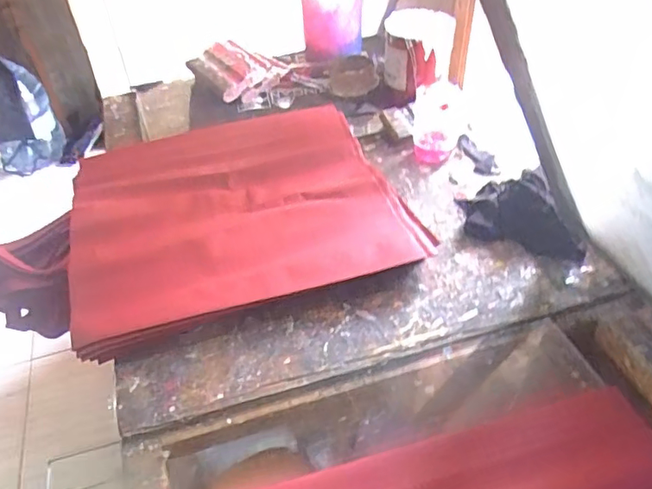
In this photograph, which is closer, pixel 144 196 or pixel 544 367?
pixel 544 367

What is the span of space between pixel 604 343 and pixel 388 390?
257 millimetres

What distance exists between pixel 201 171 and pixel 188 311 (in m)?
0.264

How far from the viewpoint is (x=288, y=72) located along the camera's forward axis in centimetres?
101.4

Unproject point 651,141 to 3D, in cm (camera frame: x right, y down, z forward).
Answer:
(33.6, -10.7, 58.1)

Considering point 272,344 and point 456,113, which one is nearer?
point 272,344

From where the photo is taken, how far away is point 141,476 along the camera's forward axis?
51.4cm

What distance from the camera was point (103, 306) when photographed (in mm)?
604

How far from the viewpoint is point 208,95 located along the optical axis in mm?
1010

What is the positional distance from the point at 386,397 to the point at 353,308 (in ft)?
0.396

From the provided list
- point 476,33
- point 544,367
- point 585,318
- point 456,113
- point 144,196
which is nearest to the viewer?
point 544,367

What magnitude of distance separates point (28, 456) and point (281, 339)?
882 mm

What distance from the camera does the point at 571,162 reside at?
0.560 meters

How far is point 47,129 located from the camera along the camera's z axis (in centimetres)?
178.2

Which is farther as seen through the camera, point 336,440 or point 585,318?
point 585,318

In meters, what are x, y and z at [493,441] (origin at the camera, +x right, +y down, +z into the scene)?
(0.160, 0.189, 0.527)

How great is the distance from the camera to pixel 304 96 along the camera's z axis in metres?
1.004

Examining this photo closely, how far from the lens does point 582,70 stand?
512 millimetres

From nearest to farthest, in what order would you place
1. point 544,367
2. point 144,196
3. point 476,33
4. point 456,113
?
point 544,367
point 144,196
point 456,113
point 476,33

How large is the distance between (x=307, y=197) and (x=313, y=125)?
0.174 metres

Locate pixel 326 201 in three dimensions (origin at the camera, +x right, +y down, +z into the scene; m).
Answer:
(0.000, -0.060, 0.757)

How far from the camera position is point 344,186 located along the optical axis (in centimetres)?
77.3

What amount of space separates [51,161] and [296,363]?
1.602 meters
